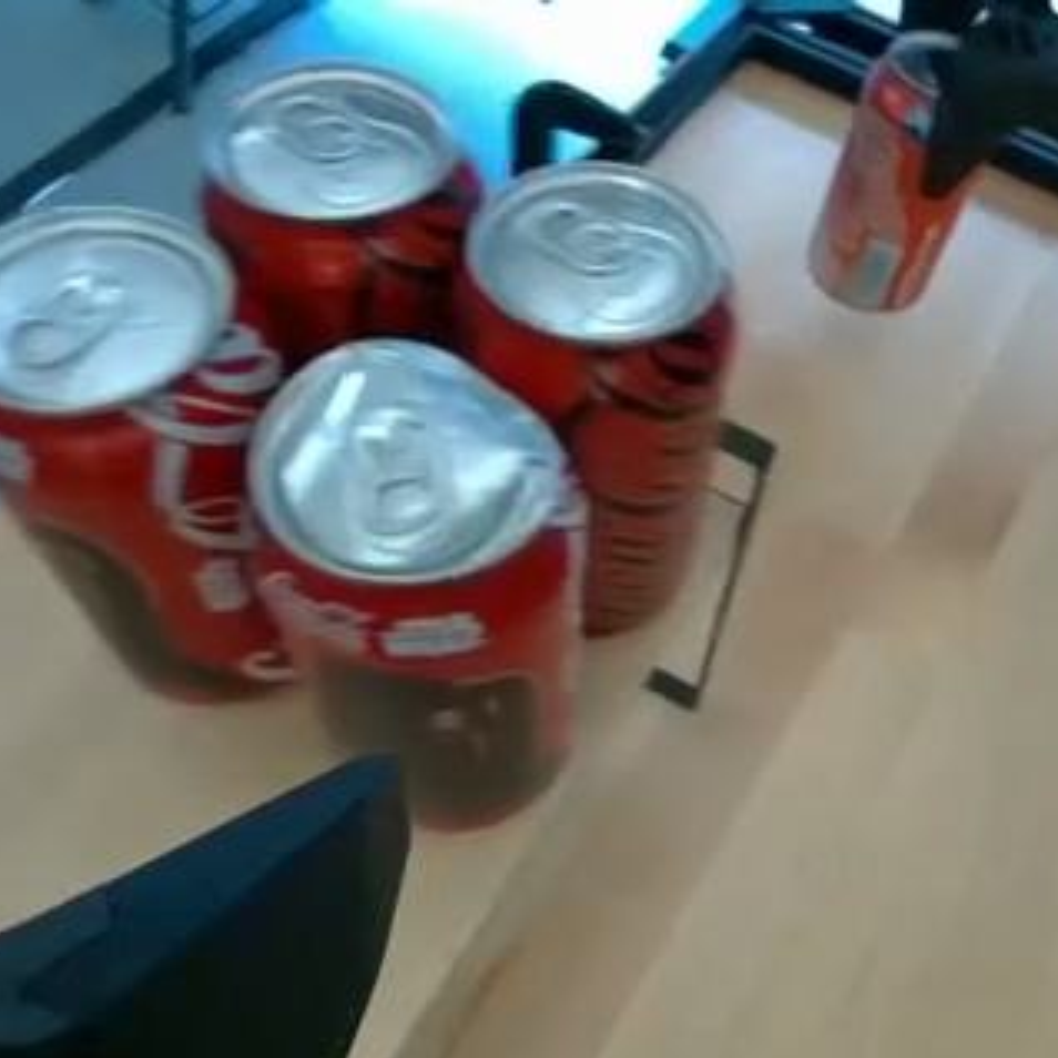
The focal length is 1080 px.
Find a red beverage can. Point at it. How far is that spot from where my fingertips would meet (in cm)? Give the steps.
Where the fingertips would meet: pixel (775, 798), depth ≈ 11.0 cm
Red beverage can: pixel (417, 500), depth ≈ 18.8 cm
Ahead = object depth - fingertip depth = 18.8 - 11.0 = 7.8 cm
Right of the fingertips ≈ -5.5 cm
Down from the fingertips ≈ -3.8 cm
Total distance = √(ahead² + right² + down²) = √(7.8² + (-5.5)² + (-3.8)²) = 10.3 cm
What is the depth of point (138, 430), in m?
0.20
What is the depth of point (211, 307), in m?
0.21
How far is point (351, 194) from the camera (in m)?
0.23
